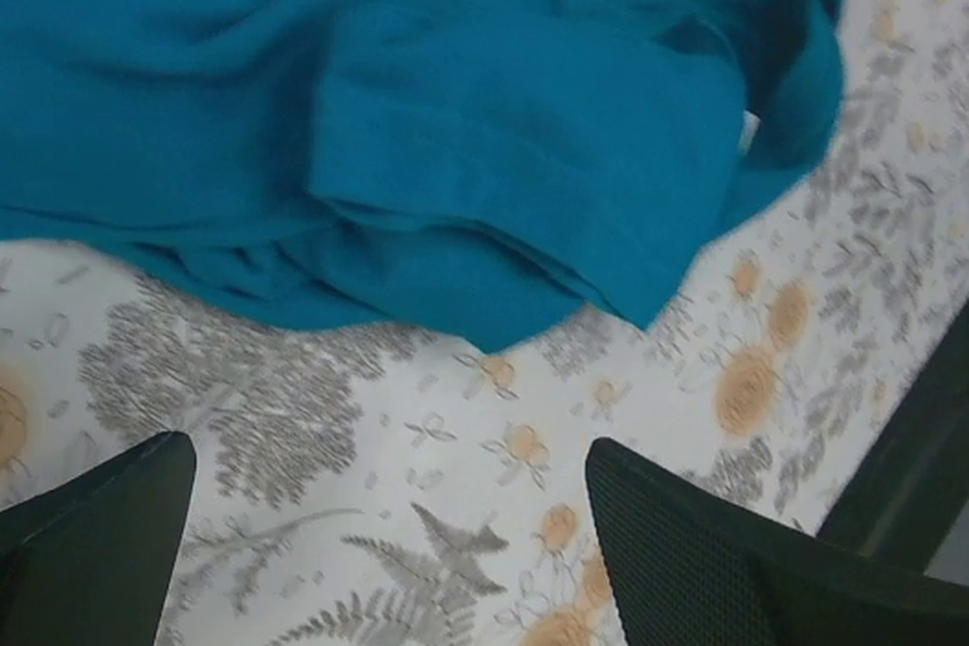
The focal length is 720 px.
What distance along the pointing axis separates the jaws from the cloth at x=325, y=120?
Around 0.045 m forward.
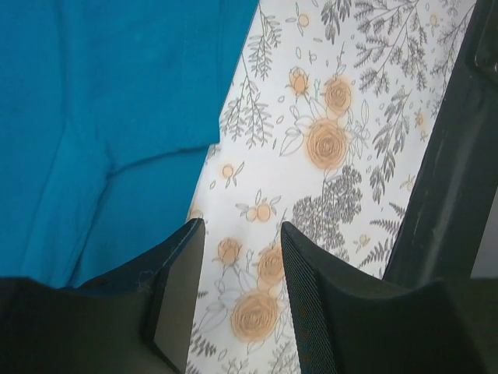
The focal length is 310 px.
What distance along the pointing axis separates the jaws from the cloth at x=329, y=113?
Around 0.125 m forward.
